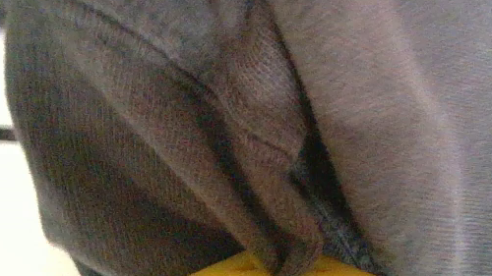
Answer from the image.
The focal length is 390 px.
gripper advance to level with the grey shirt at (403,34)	2.1 cm.
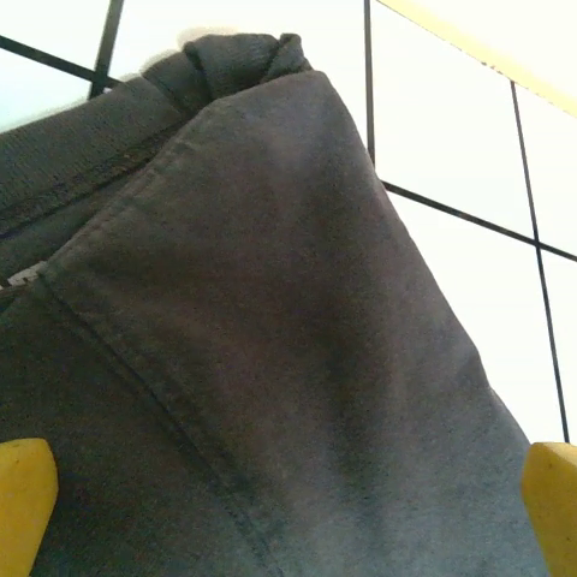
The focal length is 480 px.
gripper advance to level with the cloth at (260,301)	4.3 cm.
